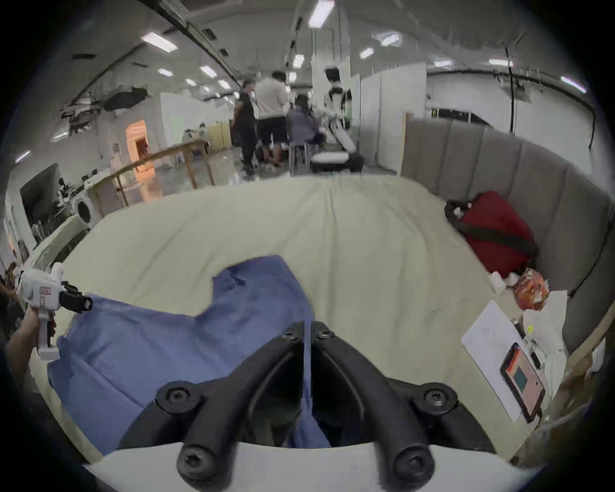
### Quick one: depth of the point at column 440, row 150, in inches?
Estimated at 21.4 inches.

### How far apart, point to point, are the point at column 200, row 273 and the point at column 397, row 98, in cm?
It comes to 309.7 centimetres.

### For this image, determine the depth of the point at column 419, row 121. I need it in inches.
The depth is 24.6 inches.

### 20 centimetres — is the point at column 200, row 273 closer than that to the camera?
No

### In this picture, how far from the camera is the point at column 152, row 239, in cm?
Somewhere near 45.3 centimetres.

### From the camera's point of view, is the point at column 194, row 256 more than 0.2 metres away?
Yes

